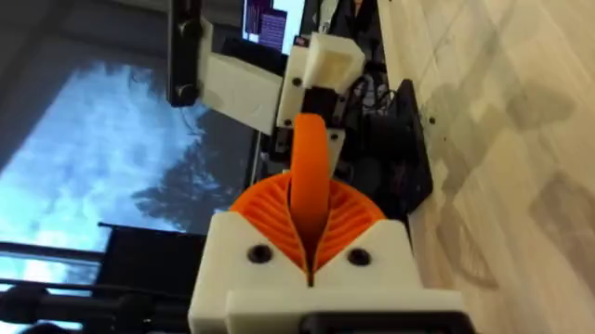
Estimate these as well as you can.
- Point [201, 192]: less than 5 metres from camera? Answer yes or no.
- yes
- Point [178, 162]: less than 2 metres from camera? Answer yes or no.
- no
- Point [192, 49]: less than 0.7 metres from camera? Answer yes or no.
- yes
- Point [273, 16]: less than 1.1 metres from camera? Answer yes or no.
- no
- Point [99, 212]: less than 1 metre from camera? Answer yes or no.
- no
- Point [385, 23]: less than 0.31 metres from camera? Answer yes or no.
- no
